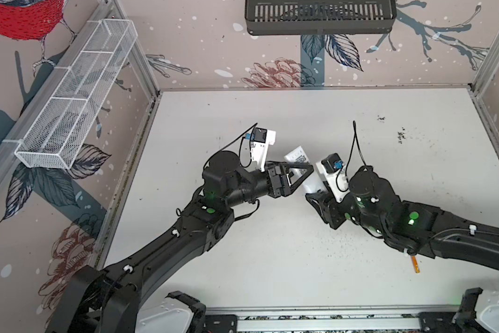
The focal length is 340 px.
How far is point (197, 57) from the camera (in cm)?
120.4
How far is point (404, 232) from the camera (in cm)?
57.2
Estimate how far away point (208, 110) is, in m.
1.217
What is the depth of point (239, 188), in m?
0.684
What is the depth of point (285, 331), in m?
0.762
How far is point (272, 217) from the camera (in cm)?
92.5
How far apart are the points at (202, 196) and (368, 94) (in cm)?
79.0
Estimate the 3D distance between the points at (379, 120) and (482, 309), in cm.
63.4
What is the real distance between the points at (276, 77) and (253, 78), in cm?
8.4
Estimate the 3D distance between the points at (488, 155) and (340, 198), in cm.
63.1
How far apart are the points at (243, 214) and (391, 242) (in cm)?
29.6
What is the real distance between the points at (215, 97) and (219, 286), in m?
0.653
